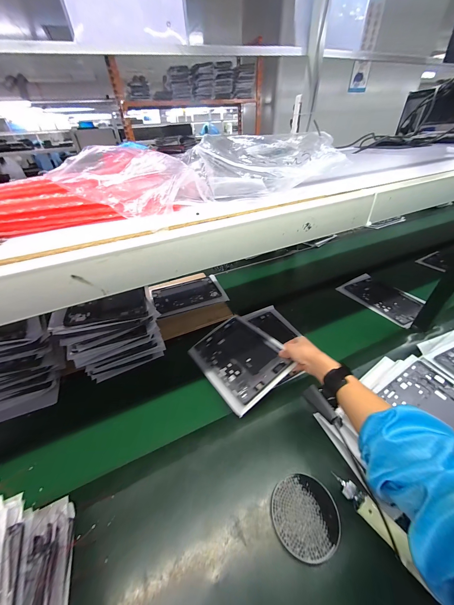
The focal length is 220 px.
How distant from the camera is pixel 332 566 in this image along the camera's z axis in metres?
0.346

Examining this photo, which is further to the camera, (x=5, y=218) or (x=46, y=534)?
(x=46, y=534)

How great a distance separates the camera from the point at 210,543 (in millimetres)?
380

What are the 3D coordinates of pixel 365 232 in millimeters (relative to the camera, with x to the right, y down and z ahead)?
(830, -417, 1316)

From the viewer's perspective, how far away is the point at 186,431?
518 mm

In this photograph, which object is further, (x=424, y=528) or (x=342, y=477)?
(x=342, y=477)

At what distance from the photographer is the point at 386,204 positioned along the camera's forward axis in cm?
35.2

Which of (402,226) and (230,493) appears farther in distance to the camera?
(402,226)

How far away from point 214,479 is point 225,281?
70.5 centimetres

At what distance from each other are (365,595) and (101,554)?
409mm

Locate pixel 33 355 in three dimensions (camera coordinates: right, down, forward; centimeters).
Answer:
(-47.2, 12.9, 53.8)

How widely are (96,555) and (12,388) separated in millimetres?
417

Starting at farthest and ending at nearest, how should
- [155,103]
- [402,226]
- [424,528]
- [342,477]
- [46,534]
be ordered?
[155,103]
[402,226]
[342,477]
[46,534]
[424,528]

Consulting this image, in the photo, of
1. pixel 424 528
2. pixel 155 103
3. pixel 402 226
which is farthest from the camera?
pixel 155 103

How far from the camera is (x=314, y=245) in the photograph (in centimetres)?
120.9

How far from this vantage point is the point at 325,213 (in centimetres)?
31.3

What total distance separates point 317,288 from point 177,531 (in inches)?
32.39

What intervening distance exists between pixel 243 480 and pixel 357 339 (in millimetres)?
591

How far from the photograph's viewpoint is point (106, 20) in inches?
24.06

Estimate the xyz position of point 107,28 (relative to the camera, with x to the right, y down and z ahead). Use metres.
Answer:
(-0.338, -0.775, 0.623)

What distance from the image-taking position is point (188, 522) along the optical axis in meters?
0.404

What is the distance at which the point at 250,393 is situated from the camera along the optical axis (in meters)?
0.500

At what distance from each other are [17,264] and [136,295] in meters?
0.390
